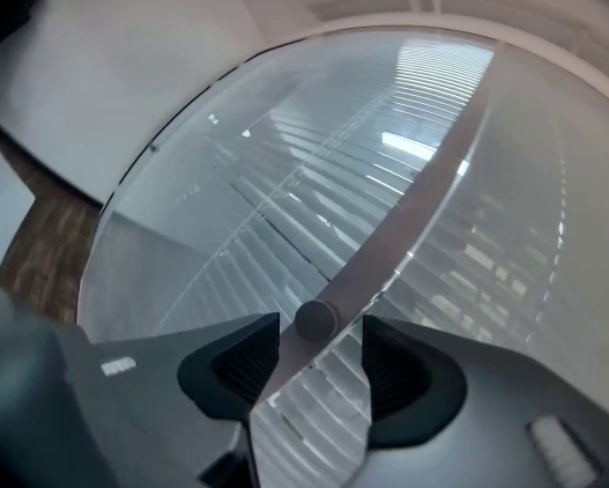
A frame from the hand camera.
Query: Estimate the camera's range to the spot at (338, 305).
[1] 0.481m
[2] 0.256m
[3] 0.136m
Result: 3
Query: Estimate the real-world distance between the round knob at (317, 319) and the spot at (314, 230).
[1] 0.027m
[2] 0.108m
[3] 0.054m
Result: 2
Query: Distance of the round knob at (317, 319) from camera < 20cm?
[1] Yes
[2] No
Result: 1
